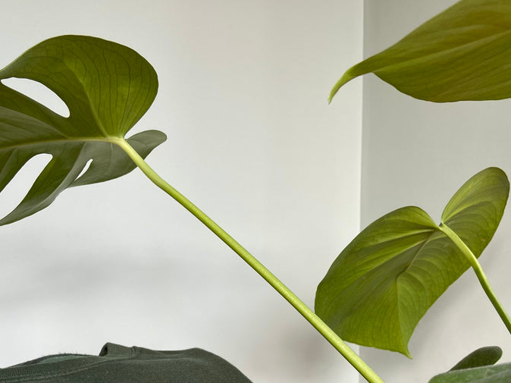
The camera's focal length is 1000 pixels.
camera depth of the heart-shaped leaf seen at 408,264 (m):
0.664
